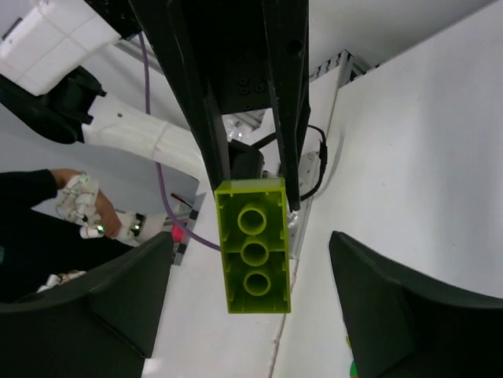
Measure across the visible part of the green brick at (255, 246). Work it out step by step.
Real size ~ 3.1 cm
Opposite edges: (221, 248), (288, 245)
Size in pixels = sqrt((288 - 221)**2 + (248 - 245)**2) = 67 px
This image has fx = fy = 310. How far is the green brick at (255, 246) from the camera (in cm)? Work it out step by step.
Distance = focal length * real size / size in pixels = 310 * 3.1 / 67 = 14.3 cm
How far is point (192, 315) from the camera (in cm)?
71.9
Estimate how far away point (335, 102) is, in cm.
59.9
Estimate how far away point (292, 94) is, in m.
0.152
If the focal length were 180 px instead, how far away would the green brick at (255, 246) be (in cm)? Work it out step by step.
Distance = focal length * real size / size in pixels = 180 * 3.1 / 67 = 8.3 cm
